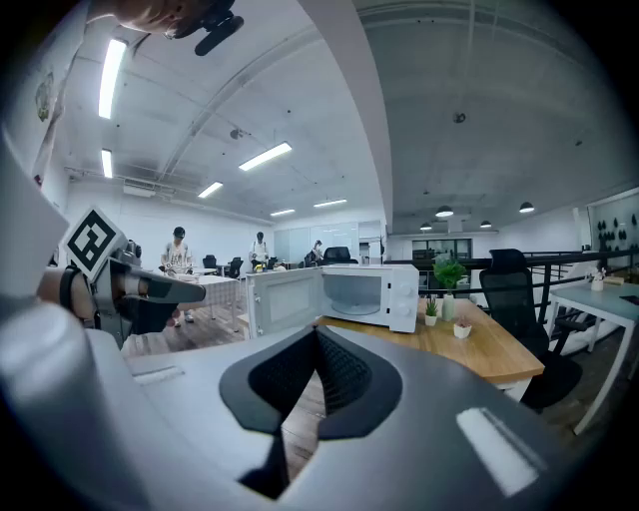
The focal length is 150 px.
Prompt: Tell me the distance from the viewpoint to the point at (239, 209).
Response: 556.9 cm

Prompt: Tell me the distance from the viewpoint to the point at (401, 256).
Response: 551.1 cm

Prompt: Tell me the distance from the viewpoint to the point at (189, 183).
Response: 369.2 cm

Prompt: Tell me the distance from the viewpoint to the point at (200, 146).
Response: 242.8 cm

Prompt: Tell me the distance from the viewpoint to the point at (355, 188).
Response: 451.3 cm

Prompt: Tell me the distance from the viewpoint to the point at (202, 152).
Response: 262.5 cm

